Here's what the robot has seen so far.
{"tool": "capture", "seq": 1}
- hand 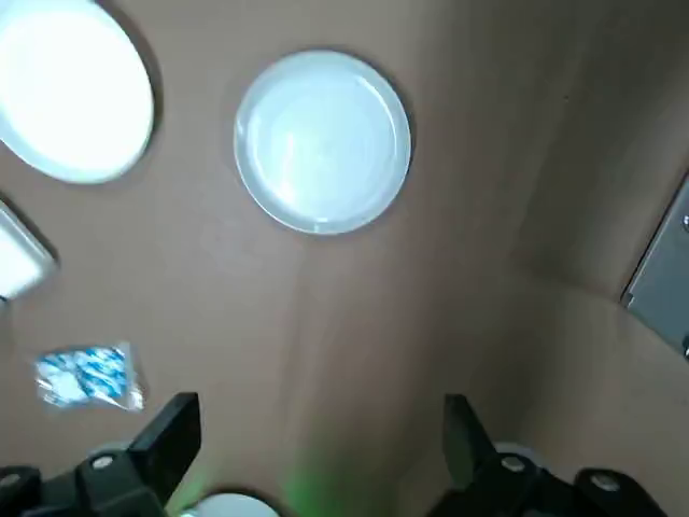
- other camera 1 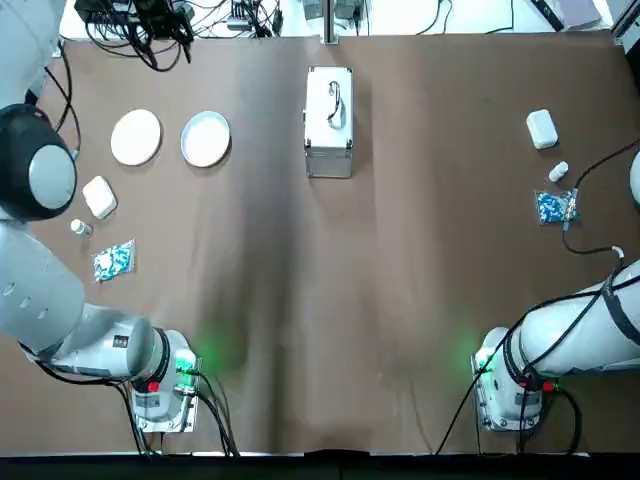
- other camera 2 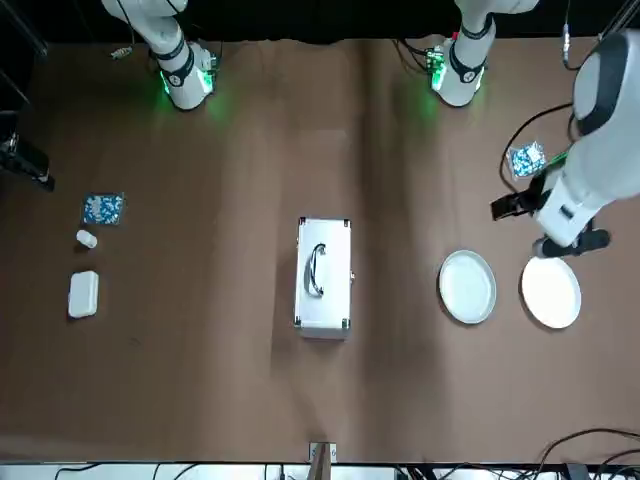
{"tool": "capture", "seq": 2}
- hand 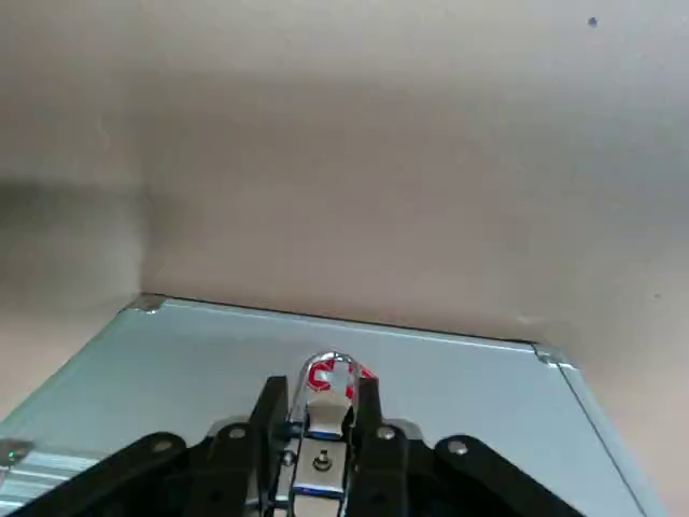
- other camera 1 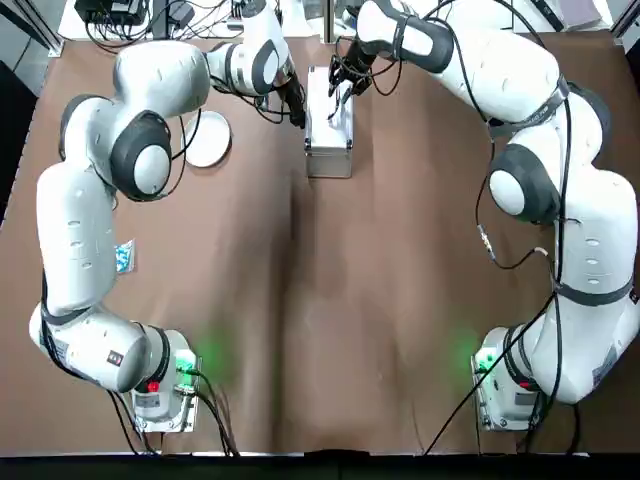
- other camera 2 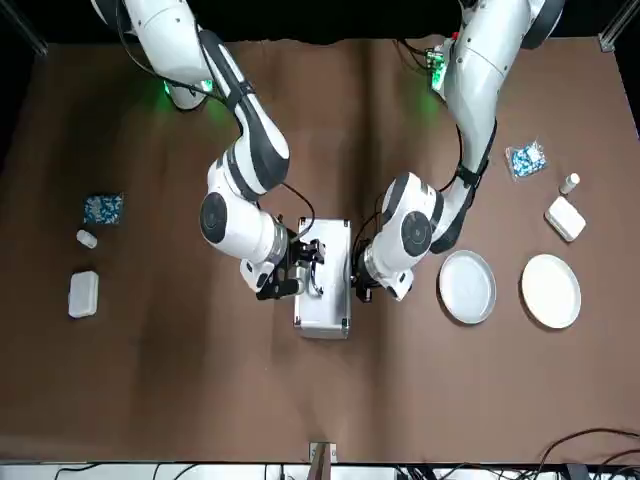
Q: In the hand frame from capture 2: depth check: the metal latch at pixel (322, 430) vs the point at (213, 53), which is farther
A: point at (213, 53)
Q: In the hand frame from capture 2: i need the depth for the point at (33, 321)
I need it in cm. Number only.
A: 26.1
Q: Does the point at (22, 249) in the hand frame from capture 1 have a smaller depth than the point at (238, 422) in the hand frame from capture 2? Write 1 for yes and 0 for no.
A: 0
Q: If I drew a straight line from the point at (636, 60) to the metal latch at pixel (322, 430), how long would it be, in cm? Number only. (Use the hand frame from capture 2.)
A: 19.4
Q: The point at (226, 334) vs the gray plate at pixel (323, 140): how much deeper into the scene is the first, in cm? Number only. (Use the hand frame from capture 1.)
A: 9.9
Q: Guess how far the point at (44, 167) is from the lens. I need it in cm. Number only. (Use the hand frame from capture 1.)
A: 45.9
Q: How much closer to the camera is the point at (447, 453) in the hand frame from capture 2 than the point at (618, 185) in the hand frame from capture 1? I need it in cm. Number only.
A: 36.2
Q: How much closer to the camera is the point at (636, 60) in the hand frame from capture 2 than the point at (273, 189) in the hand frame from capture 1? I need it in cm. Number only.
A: 29.5
